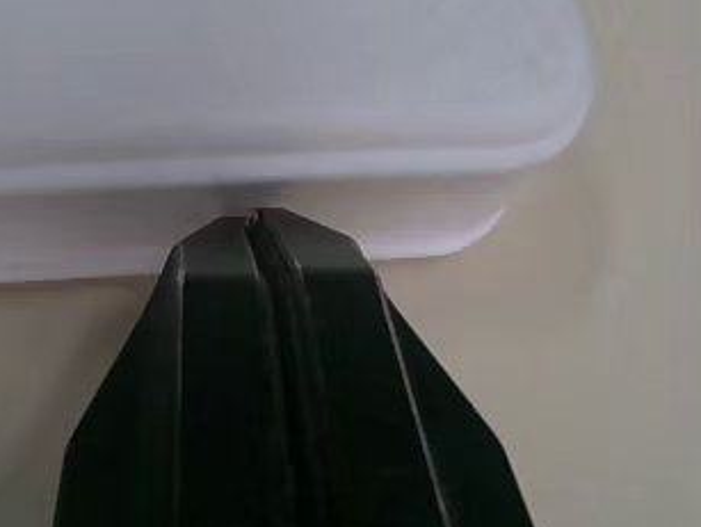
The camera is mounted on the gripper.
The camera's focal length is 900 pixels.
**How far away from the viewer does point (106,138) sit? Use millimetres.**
85 millimetres.

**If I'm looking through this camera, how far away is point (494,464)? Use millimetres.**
It's roughly 64 millimetres from the lens.

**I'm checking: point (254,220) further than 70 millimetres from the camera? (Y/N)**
Y.

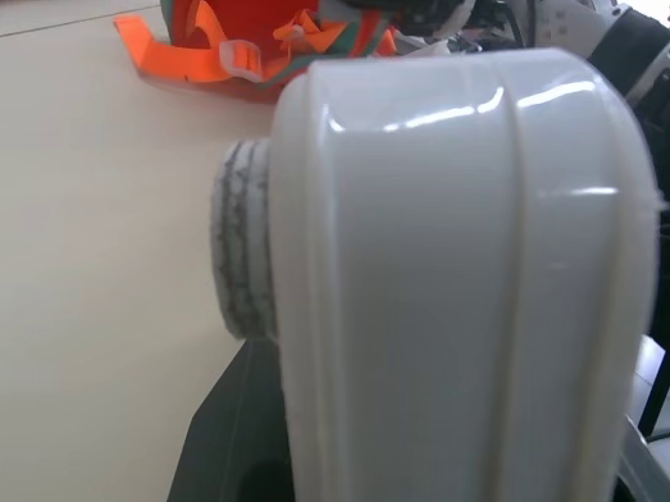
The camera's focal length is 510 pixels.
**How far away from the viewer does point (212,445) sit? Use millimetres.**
61 millimetres.

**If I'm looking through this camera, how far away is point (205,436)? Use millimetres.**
It's roughly 62 millimetres from the lens.

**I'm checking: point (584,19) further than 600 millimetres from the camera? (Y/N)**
N.

